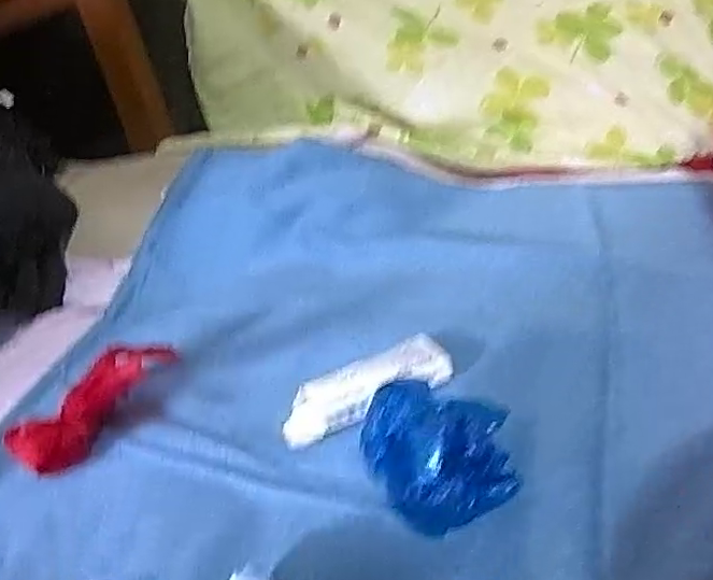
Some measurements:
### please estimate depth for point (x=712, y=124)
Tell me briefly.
Looking through the camera, point (x=712, y=124) is about 80.4 cm away.

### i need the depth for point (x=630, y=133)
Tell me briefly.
The estimated depth of point (x=630, y=133) from the camera is 82.8 cm.

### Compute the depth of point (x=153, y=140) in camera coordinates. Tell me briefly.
Along the camera's viewing axis, point (x=153, y=140) is 107.4 cm out.

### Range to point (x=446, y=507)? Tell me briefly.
Point (x=446, y=507) lies at roughly 32.6 cm from the camera.

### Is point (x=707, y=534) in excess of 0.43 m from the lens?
Nope.

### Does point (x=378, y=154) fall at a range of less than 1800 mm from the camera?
Yep.

